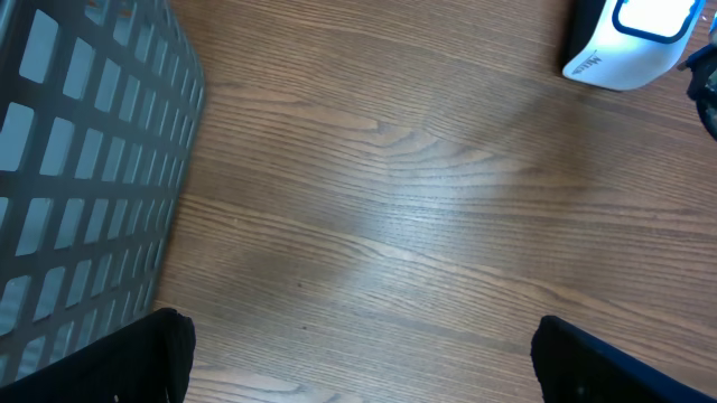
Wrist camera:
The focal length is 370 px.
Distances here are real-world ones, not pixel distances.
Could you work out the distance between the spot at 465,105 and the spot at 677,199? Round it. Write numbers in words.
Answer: twenty-seven centimetres
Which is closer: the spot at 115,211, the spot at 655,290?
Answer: the spot at 115,211
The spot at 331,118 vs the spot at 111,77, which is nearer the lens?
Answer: the spot at 111,77
